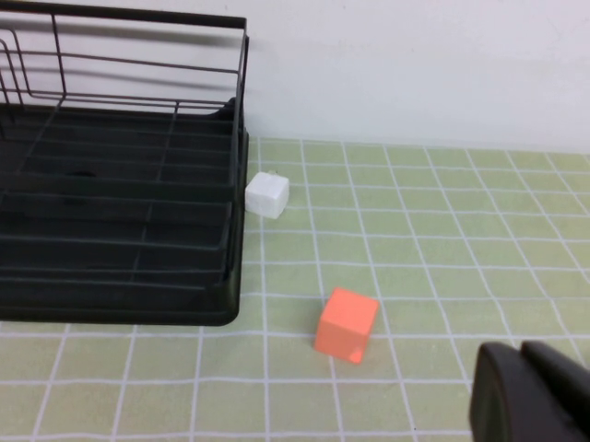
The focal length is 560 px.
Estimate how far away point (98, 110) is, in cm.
59.3
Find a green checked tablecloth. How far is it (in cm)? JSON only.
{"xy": [443, 212], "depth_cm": 54.0}
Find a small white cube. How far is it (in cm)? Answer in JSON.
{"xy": [266, 194], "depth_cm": 50.2}
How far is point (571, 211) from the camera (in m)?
0.566
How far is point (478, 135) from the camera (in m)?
0.677
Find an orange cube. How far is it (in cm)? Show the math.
Position in the image: (348, 324)
Endpoints: (335, 356), (355, 293)
Size in the image = √((355 - 335)² + (356 - 293)²) = 66 px
Actual size ≈ 4.7 cm
Distance = focal length × actual size / size in the image = 560 × 4.7 / 66 = 39.9 cm
